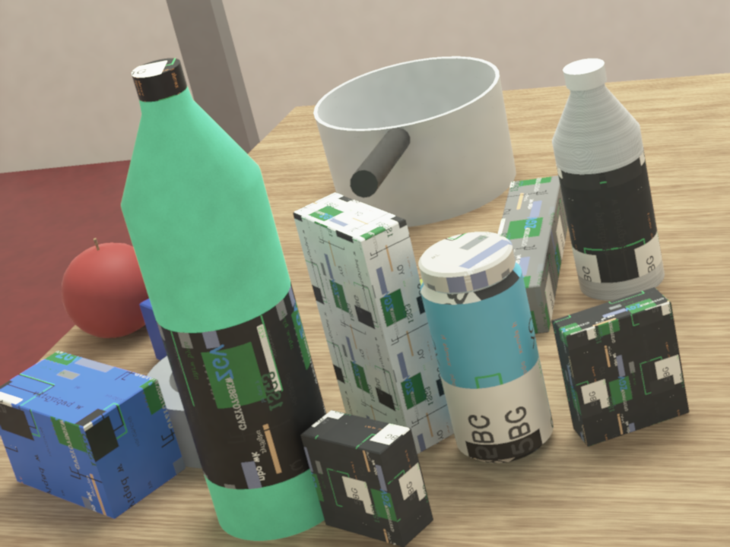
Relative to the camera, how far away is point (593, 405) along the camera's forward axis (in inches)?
43.71

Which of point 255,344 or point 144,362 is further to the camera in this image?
point 144,362

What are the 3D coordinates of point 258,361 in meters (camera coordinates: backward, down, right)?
(-1.056, 0.054, -0.065)

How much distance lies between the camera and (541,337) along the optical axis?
1270 millimetres

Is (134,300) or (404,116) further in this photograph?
(404,116)

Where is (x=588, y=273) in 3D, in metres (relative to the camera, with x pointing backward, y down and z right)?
(-1.299, 0.000, 0.169)

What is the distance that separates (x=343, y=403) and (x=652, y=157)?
0.451 metres

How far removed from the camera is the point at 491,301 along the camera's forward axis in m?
1.073

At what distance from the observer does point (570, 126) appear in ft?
4.117

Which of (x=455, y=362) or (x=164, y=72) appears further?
(x=455, y=362)

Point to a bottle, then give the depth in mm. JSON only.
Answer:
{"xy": [605, 188], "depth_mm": 1257}

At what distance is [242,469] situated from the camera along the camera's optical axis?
3.561ft

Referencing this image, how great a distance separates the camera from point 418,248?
1.462 meters

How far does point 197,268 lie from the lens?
1.024 metres

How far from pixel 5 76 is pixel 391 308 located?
361.5cm

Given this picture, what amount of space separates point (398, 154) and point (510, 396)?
359 mm

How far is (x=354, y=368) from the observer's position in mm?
1181

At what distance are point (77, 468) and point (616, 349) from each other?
14.77 inches
